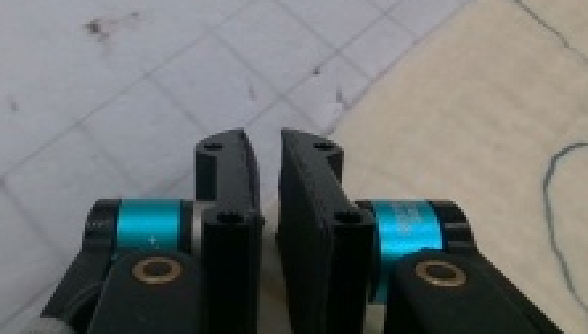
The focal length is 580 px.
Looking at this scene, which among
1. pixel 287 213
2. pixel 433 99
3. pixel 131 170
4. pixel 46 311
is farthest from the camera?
pixel 433 99

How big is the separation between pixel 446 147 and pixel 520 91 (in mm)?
39

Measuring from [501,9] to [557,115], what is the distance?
0.034m

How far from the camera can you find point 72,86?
0.120 meters

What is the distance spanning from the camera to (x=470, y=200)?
11.3 cm

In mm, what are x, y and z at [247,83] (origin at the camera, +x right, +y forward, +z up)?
(-11, 131, 19)

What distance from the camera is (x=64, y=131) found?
115 mm

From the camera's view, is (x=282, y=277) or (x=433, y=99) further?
(x=433, y=99)

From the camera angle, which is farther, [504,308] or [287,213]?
[287,213]

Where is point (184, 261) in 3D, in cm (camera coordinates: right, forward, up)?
(-1.4, 6.9, -1.1)

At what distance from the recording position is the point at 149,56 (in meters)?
0.128

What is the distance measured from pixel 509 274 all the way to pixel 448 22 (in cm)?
7.4

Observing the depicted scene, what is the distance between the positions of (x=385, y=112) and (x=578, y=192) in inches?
1.80

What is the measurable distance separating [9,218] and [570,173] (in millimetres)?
122

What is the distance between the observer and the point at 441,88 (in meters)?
0.144

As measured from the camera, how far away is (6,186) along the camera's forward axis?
0.107m

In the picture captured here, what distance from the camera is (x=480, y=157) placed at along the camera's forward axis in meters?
0.126

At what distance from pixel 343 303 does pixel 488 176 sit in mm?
53

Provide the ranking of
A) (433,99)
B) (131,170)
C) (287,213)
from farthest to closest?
1. (433,99)
2. (131,170)
3. (287,213)

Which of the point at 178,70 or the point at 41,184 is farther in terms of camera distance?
the point at 178,70

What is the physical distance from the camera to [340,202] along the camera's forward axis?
80 millimetres

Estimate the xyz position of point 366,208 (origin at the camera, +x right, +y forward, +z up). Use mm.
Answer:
(10, 84, -6)

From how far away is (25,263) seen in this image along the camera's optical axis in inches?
3.99
